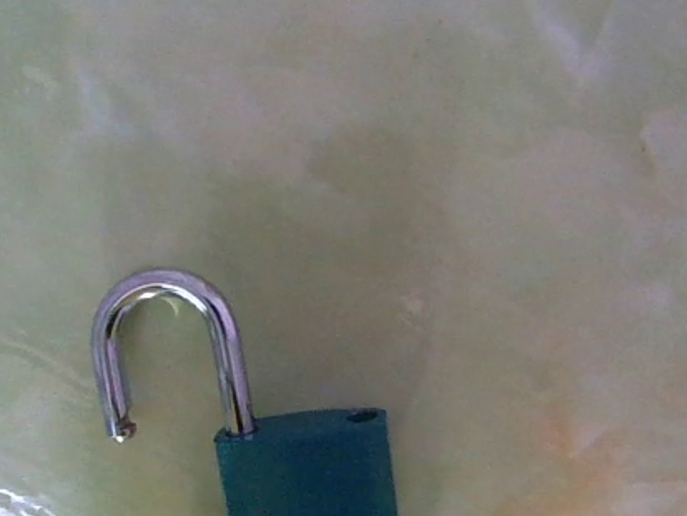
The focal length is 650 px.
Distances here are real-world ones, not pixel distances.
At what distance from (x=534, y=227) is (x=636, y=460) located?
1.64 inches

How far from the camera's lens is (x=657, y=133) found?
0.10m

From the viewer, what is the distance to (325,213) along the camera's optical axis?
95mm

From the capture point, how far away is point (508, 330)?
0.320ft

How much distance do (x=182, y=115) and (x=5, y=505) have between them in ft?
0.21

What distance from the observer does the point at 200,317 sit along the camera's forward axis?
9.5cm

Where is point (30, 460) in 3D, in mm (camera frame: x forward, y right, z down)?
(96, -47, 30)

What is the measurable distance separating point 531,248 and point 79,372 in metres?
0.07

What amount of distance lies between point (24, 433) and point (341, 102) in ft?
0.22

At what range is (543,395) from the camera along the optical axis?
0.324 feet

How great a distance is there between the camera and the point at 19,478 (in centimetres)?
9.6

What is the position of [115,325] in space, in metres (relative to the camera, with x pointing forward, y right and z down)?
(0.094, -0.033, 0.010)

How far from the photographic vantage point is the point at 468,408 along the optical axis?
9.8 centimetres

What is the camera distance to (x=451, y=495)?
99 mm
